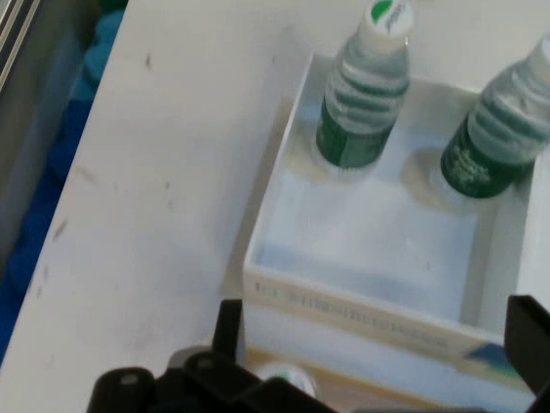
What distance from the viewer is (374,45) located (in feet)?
1.272

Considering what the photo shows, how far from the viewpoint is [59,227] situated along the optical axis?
51.5 cm

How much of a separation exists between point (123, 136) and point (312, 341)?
25.6cm

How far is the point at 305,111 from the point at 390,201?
0.118 m

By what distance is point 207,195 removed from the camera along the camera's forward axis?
531mm

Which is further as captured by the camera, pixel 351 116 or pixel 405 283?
pixel 405 283

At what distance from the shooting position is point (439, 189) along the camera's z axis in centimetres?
52.4

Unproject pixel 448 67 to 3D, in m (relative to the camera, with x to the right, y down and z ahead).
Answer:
(0.170, -0.137, 0.590)

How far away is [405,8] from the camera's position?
37.8 centimetres

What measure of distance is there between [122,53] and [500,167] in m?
0.371

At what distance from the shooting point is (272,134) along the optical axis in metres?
0.557

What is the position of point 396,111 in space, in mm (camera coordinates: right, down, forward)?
(92, -72, 452)

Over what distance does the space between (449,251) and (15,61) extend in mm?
500

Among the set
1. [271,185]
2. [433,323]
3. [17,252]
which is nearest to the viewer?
[433,323]

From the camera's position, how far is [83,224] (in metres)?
0.517

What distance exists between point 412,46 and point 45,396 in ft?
1.525

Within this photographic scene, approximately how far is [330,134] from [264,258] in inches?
4.70

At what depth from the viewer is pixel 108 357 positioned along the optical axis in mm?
474

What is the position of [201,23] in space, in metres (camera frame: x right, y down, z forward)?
(-0.075, -0.186, 0.605)

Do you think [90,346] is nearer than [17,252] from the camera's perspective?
Yes

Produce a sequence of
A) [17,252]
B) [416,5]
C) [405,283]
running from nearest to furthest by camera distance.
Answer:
[405,283] → [416,5] → [17,252]

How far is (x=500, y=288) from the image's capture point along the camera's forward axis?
467 mm

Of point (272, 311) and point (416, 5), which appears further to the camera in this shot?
point (416, 5)
